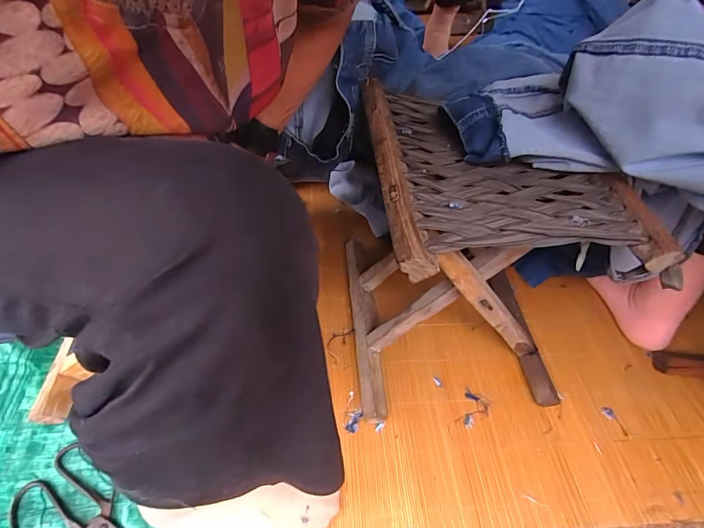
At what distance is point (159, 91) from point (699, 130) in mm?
381

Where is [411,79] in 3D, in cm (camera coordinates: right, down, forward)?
(7.9, -24.2, 51.2)

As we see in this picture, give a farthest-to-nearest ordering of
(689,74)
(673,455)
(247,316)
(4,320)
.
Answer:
(673,455)
(689,74)
(4,320)
(247,316)

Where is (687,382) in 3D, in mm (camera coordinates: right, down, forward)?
(467, 165, 541)

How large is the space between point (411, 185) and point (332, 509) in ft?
1.164

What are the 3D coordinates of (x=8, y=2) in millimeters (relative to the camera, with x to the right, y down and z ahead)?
(-124, -94, 141)

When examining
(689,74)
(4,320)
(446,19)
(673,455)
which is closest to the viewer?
(4,320)

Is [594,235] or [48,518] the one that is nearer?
[594,235]

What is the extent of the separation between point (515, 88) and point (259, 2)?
0.298 metres

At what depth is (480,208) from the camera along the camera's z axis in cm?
33.7

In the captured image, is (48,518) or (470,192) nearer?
(470,192)

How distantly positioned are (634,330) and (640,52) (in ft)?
1.401

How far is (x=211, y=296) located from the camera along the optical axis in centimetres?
14.2

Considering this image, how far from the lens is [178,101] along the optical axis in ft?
0.708

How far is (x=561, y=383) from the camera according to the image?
0.529 metres

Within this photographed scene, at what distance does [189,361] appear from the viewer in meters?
0.150

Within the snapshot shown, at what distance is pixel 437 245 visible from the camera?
0.981 ft

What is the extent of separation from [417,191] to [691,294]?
42.3 centimetres

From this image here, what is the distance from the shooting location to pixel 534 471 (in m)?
0.454

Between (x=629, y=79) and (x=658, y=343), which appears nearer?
(x=629, y=79)

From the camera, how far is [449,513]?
1.383 feet

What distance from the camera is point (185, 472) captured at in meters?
0.205

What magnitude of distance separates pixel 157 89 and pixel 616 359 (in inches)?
25.48
